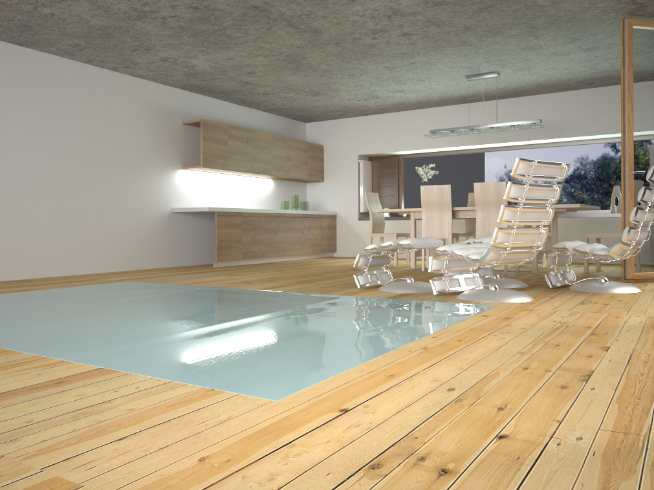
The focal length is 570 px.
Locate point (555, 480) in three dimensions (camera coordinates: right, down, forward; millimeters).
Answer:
(474, 488, 1201)

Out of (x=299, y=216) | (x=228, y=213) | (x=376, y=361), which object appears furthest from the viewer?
(x=299, y=216)

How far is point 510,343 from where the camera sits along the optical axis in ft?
8.49

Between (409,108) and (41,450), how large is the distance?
8.60 m

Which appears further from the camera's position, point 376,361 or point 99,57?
point 99,57

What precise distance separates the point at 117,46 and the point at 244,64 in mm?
1435

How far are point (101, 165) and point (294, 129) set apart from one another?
414 centimetres

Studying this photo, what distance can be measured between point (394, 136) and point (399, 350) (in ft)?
24.6

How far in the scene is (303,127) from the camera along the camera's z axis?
10437mm

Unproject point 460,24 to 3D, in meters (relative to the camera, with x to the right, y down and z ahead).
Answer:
(1.27, -2.10, 5.39)

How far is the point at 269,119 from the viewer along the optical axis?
957 centimetres

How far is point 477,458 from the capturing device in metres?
1.32

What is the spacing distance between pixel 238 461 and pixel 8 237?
5.54 metres

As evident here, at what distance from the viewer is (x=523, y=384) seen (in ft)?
6.31

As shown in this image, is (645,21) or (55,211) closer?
(645,21)

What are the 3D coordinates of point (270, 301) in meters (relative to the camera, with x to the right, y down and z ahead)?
(-0.41, 0.40, 4.10)

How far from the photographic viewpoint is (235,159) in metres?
8.29

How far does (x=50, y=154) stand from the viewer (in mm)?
6266

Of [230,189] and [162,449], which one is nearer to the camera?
[162,449]

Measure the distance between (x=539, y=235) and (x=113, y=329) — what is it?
2857mm

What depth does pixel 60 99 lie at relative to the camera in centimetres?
635

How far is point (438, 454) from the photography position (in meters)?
1.34

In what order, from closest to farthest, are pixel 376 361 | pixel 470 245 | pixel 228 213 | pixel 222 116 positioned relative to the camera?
pixel 376 361 → pixel 470 245 → pixel 228 213 → pixel 222 116
